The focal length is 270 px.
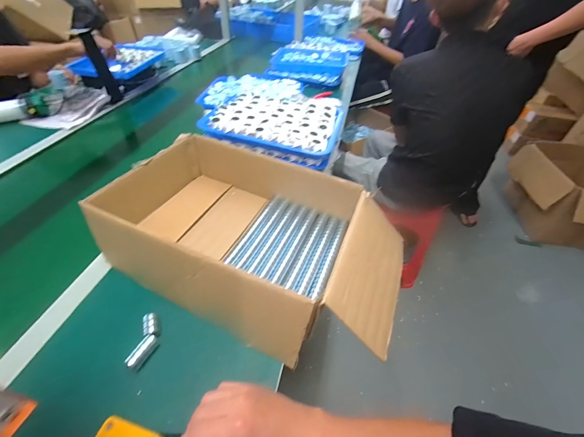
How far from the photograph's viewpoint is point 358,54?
1.470m

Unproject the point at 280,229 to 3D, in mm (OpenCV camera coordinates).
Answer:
(-24, 23, 550)

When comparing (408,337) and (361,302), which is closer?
(361,302)

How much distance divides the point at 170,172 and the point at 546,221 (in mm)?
1913

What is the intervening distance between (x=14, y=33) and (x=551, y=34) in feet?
7.143

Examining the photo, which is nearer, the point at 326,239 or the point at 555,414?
the point at 326,239

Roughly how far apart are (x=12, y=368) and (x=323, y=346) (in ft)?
3.053

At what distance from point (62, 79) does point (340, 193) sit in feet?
4.062

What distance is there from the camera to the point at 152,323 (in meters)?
0.416

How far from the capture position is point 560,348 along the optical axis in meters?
1.450

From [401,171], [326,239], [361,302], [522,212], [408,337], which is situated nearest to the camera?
[361,302]

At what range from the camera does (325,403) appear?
1.015 m

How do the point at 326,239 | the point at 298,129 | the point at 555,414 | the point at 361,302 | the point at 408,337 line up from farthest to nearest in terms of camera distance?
1. the point at 555,414
2. the point at 408,337
3. the point at 298,129
4. the point at 326,239
5. the point at 361,302

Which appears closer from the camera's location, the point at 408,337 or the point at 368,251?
the point at 368,251

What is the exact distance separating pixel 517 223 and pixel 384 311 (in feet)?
5.768

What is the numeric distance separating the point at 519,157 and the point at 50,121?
7.188ft

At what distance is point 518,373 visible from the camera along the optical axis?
1.439 meters

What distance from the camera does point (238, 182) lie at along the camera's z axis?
0.652 meters

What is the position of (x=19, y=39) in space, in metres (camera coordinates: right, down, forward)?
(-1.158, -0.761, 1.150)

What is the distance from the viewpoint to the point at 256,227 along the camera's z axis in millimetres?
549

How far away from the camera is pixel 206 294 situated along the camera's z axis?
1.334 feet

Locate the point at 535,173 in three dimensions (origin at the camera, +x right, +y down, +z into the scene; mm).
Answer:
(1332, -248, 1476)

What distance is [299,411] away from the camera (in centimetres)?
29.7
